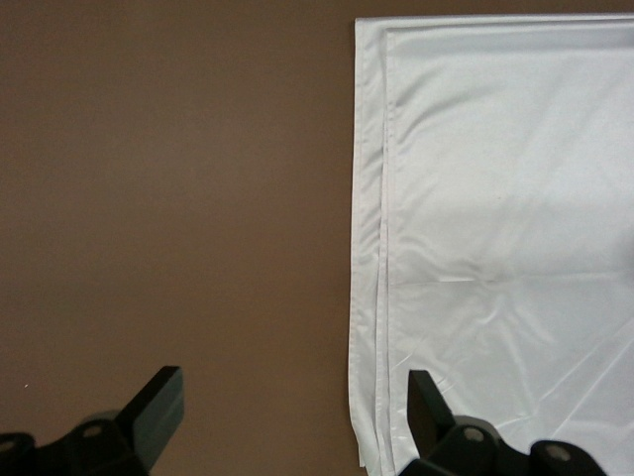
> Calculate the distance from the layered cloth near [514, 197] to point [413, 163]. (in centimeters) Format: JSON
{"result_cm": 15.5}
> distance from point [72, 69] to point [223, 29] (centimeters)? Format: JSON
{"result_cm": 22.0}
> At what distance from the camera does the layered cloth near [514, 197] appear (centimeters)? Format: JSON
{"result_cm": 55.1}
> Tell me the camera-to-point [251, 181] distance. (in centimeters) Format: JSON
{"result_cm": 55.4}
